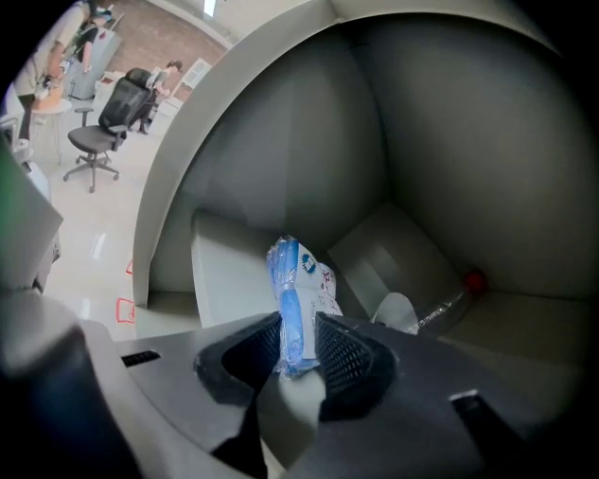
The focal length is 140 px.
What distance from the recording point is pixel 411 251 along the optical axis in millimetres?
259

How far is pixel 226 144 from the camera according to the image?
107 millimetres

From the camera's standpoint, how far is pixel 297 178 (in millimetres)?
172

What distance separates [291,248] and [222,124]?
0.422 ft

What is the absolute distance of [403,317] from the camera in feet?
0.65

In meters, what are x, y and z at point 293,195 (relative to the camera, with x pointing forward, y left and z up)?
(0.191, 0.008, 0.061)

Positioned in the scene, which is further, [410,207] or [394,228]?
[394,228]

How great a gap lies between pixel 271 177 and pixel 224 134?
67 mm

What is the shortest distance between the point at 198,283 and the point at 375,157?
0.930ft

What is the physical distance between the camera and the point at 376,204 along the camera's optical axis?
316mm

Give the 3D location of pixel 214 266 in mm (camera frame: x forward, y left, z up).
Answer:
(111, 73, -23)

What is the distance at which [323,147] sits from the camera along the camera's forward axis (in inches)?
5.98

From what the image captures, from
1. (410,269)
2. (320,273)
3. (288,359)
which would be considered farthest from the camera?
(410,269)

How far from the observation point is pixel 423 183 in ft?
0.54

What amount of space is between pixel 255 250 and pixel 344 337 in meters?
0.14

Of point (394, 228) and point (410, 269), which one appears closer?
point (410, 269)

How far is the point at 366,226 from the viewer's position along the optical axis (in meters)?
0.34

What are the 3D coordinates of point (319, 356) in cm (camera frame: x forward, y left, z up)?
(9.6, -1.6, -9.5)

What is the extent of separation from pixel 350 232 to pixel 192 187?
33.9cm

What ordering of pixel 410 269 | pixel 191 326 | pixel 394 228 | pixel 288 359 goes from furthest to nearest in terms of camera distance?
pixel 394 228
pixel 410 269
pixel 191 326
pixel 288 359

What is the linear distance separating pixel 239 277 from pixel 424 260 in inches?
13.13

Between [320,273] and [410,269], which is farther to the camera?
[410,269]

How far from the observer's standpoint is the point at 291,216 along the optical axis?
0.22 meters
